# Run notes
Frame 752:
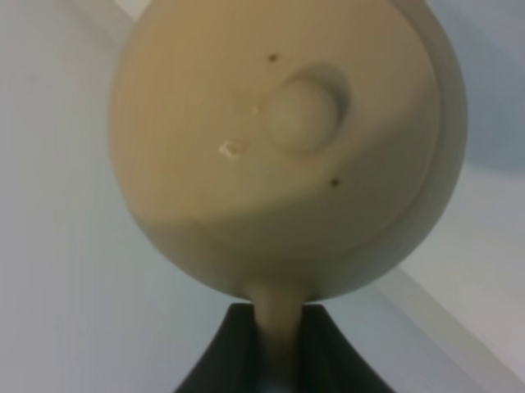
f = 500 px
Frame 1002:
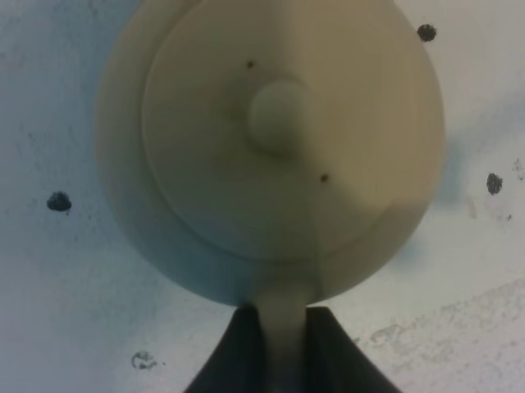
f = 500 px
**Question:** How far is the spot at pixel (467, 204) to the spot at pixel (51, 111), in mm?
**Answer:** They're about 150mm apart.

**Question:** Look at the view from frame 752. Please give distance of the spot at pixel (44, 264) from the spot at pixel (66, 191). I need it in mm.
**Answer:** The distance is about 48mm.

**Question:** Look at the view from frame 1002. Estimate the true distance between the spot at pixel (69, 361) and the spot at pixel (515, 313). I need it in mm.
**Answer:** ~163mm

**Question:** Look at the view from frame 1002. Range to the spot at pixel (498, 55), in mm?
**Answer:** About 172mm.

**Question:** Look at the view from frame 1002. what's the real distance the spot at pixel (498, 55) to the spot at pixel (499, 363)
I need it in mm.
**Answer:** ~109mm

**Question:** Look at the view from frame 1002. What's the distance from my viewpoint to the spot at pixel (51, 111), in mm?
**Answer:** 176mm.

